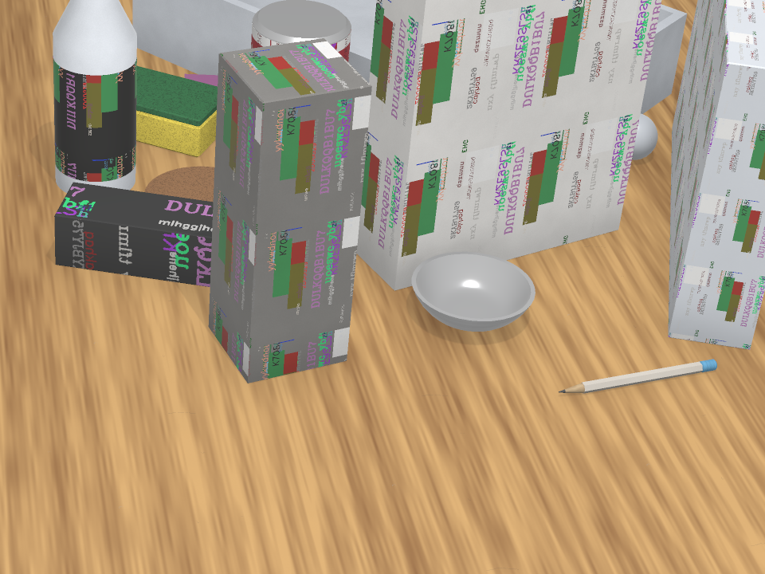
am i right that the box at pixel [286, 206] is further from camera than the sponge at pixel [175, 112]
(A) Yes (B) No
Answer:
B
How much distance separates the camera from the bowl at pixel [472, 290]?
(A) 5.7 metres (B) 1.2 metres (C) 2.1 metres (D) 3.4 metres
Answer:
B
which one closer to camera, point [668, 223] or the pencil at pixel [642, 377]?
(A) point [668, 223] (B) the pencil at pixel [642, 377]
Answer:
B
